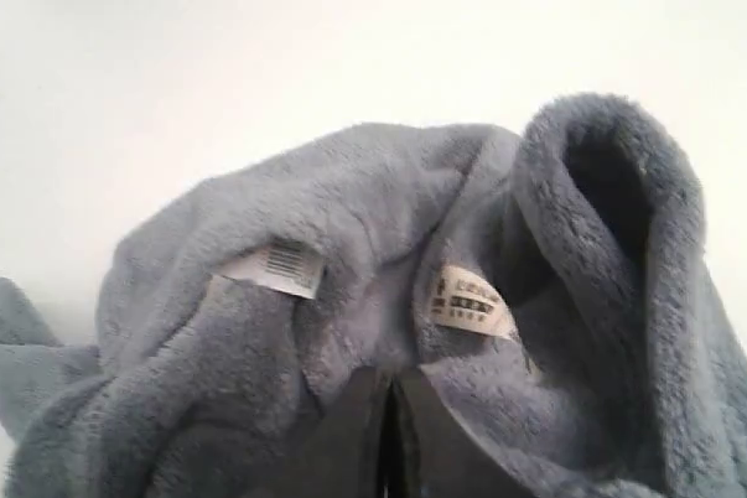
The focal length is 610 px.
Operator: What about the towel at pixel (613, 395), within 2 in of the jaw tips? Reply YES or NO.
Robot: NO
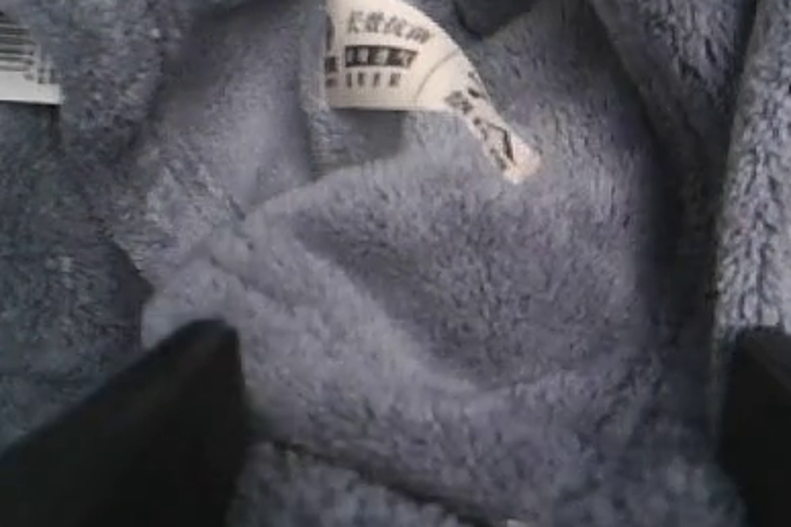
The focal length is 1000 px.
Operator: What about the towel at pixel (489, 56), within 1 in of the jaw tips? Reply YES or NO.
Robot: NO
